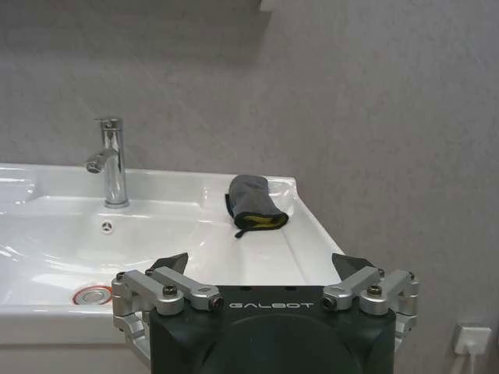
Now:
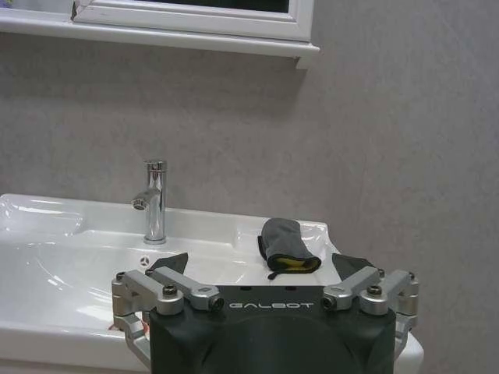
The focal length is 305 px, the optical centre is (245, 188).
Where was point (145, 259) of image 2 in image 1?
[107, 224]
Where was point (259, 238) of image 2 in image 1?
[226, 196]
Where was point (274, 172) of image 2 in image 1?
[240, 127]
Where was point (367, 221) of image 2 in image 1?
[335, 174]
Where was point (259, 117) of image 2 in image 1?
[221, 66]
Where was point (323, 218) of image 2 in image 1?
[291, 172]
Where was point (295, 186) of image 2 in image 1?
[262, 141]
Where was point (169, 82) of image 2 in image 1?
[117, 26]
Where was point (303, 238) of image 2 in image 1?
[271, 194]
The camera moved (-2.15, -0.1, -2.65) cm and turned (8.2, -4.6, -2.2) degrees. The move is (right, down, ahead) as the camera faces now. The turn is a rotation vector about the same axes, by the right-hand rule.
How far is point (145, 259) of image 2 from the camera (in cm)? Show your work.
Match in image 1: (107, 224)
Lens distortion: small
Corrected for the turn = (107, 224) rotated by (-8.2, 4.6, 2.2) degrees = (130, 262)
Disparity in x = 130 - 145 = -15 px
Pixels from centre = 130 - 245 = -115 px
Depth = (focal length * move right - pixels from centre * move ahead) / disparity = (305 * (-2.15) - (-115) * (-2.65)) / (-15) = (-655.75 - 304.75) / (-15) = -960.5 / (-15) = 64.0 cm
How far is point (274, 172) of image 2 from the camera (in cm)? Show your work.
Match in image 1: (240, 127)
Lens distortion: small
Corrected for the turn = (240, 127) rotated by (-8.2, 4.6, 2.2) degrees = (266, 172)
Disparity in x = 266 - 274 = -8 px, too small to triangulate
Depth ≈ 73.1 cm
